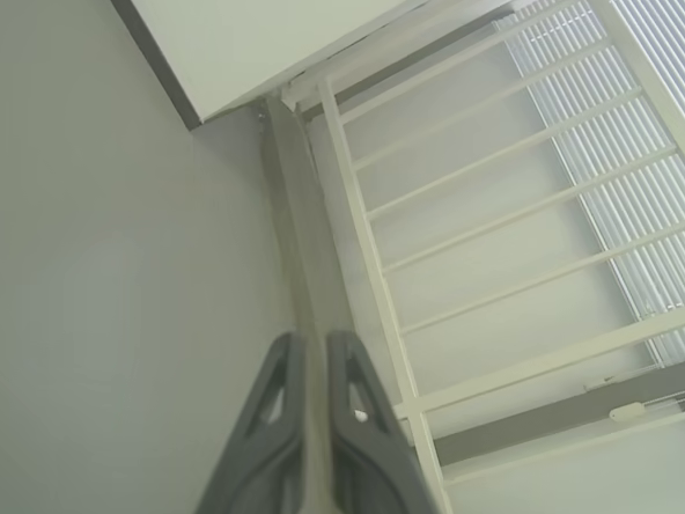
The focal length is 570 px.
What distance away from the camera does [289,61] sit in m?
1.160

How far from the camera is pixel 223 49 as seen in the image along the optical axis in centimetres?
114.2

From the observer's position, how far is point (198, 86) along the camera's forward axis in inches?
46.60

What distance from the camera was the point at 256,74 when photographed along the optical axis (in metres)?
1.177

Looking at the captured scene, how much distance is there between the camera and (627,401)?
3.757ft

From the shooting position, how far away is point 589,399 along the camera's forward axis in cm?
116.2

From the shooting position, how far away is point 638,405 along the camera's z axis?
3.723ft

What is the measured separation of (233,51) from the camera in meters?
1.146
